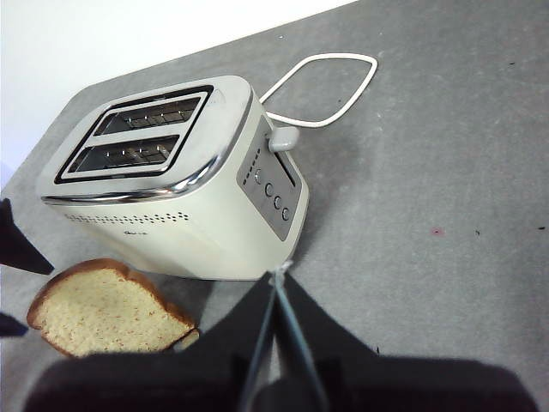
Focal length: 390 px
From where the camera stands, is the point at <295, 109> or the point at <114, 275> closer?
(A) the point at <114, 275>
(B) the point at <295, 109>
(A)

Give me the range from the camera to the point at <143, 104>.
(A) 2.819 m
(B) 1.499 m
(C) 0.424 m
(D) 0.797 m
(C)

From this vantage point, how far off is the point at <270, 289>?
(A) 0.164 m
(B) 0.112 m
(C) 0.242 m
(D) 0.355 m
(B)

